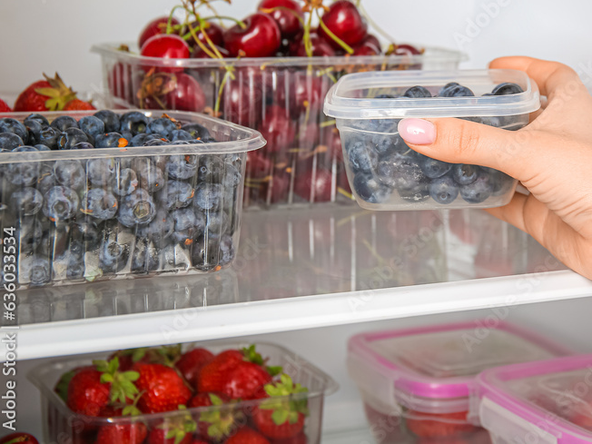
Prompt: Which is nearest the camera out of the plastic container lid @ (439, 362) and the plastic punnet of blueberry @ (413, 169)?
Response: plastic punnet of blueberry

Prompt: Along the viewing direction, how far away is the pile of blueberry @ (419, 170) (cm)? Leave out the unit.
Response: 59.1

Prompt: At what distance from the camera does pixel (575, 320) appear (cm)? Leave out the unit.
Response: 83.9

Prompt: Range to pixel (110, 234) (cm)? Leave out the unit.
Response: 55.7

